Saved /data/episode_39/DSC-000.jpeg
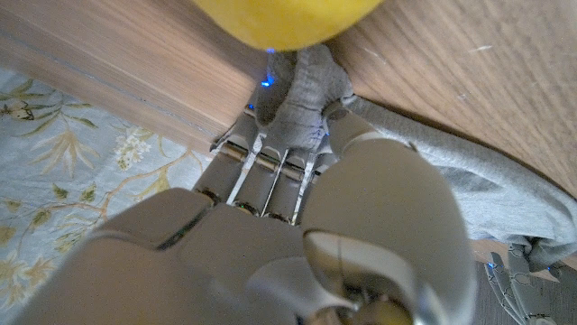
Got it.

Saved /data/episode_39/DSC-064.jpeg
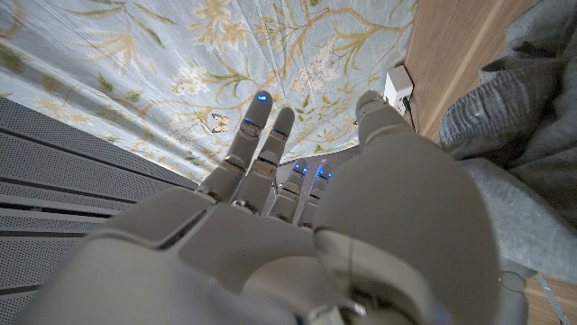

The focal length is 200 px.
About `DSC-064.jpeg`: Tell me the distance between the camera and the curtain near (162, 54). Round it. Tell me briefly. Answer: I'd say 39 cm.
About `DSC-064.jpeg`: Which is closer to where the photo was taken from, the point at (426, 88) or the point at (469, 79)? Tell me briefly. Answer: Should be the point at (469, 79).
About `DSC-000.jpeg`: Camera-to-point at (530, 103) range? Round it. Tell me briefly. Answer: The camera is 10 cm from the point at (530, 103).
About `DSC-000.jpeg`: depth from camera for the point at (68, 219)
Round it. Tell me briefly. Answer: I'd estimate 46 cm.
